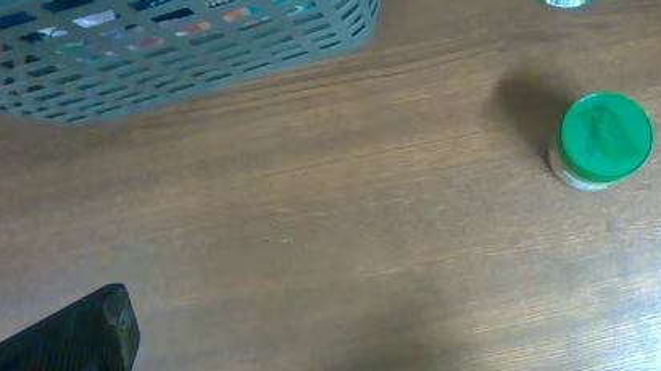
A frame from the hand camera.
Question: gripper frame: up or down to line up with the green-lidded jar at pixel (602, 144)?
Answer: Down

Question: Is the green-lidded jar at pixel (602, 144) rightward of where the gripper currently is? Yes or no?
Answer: Yes

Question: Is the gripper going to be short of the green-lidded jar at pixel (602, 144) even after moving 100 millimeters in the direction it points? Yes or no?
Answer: Yes

